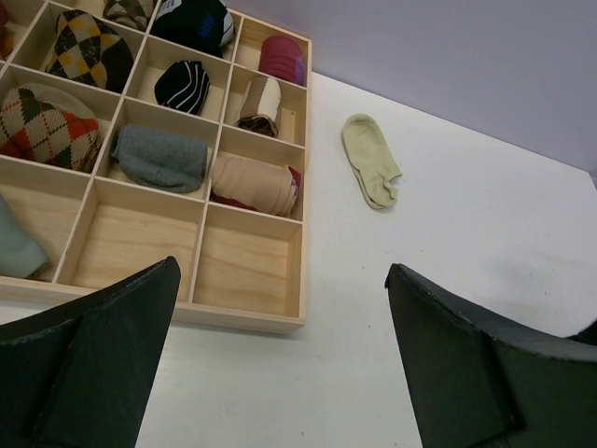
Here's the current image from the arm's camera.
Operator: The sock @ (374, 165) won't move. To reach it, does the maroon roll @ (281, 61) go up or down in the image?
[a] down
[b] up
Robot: [a]
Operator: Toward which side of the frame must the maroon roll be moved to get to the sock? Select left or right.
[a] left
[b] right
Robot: [b]
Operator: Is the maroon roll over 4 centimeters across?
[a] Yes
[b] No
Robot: [a]
